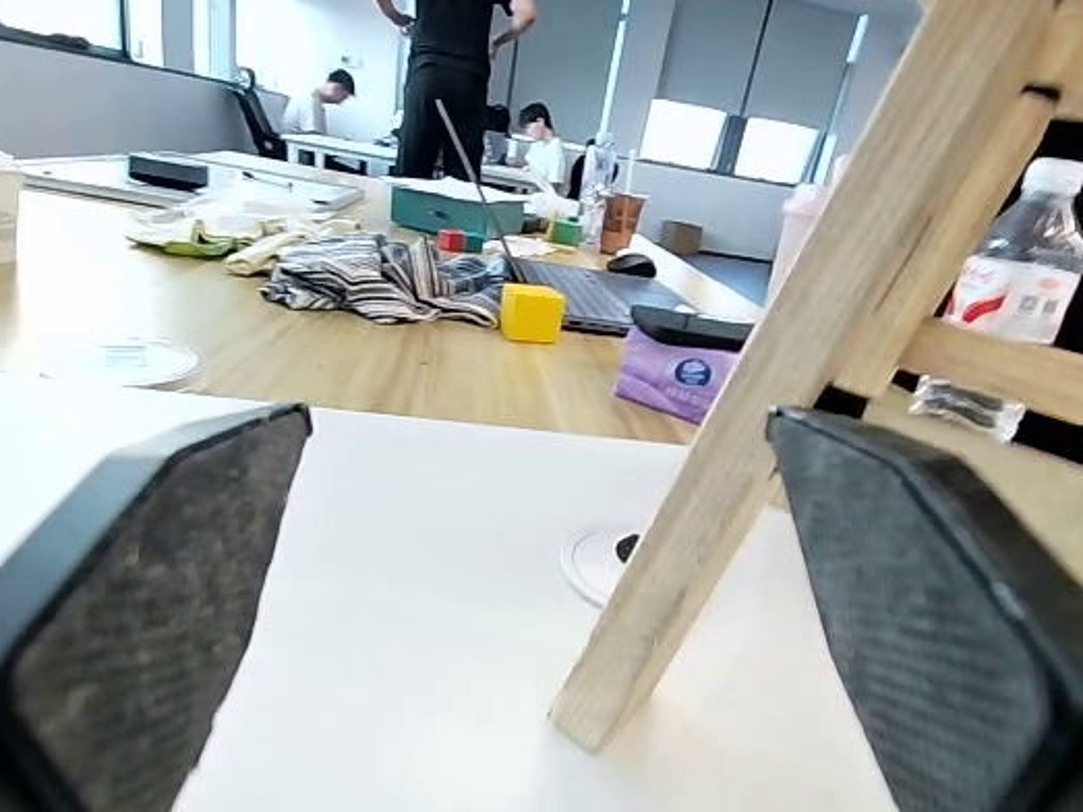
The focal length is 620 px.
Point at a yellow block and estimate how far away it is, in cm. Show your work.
Position in the image: (533, 309)
Edges: (501, 311), (561, 315)
Size in the image = √((561 − 501)² + (315 − 311)²) = 60 px
Physical size ≈ 5.5 cm
Distance = focal length × physical size / size in the image = 620 × 5.5 / 60 = 56.8 cm
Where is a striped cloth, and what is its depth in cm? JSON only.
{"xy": [367, 274], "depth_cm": 55.7}
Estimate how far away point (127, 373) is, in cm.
37.1
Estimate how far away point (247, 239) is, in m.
0.661
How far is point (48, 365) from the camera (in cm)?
36.4
